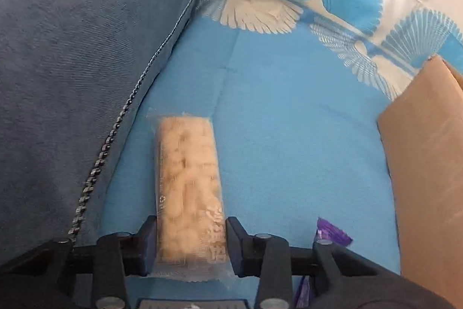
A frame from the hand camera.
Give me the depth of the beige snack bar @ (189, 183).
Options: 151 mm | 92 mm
151 mm
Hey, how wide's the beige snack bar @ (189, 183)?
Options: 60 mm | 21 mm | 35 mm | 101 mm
35 mm
